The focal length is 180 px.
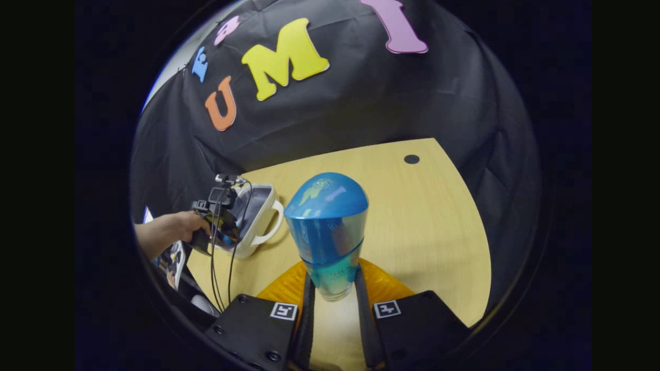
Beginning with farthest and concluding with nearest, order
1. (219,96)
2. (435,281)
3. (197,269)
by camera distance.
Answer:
1. (219,96)
2. (197,269)
3. (435,281)

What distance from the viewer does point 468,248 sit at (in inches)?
9.82

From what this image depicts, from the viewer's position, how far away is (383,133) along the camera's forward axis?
2.182 feet

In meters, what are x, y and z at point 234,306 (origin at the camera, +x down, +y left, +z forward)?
(0.070, 0.050, 0.060)

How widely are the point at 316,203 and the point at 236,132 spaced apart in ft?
3.043

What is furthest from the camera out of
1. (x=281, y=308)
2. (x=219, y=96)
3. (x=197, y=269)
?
(x=219, y=96)

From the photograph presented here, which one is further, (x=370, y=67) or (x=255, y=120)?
(x=255, y=120)

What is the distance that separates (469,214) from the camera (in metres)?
0.308

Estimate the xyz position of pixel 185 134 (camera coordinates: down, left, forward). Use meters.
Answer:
(-0.400, 0.925, 0.803)

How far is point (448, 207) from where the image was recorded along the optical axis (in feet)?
1.148

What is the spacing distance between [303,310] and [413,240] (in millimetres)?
316

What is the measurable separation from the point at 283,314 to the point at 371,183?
485 mm

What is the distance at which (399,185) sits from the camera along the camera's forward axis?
0.468m

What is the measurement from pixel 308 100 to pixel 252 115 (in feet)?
0.949

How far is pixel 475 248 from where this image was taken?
241 mm

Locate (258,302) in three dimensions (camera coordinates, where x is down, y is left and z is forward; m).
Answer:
(0.069, 0.038, 0.067)

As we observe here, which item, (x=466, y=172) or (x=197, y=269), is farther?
(x=466, y=172)

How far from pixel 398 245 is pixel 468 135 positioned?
2.194ft

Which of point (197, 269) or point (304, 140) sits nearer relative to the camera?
point (197, 269)

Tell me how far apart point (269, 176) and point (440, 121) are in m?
0.792

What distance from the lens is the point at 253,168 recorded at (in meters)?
0.928

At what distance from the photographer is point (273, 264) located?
14.91 inches

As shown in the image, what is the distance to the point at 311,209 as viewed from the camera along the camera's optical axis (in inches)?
2.79
